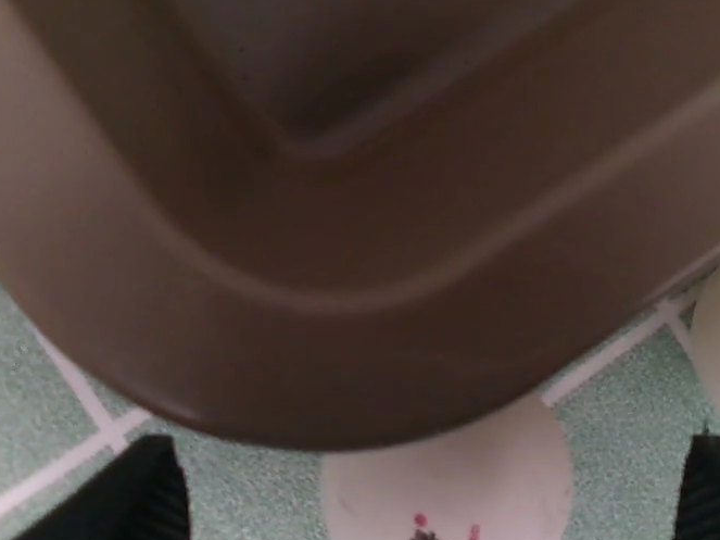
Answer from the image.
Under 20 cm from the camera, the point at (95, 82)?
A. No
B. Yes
B. Yes
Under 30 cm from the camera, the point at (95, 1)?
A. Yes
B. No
A. Yes
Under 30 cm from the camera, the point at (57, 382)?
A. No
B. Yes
B. Yes
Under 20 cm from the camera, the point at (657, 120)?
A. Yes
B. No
A. Yes
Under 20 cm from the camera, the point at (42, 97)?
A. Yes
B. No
A. Yes
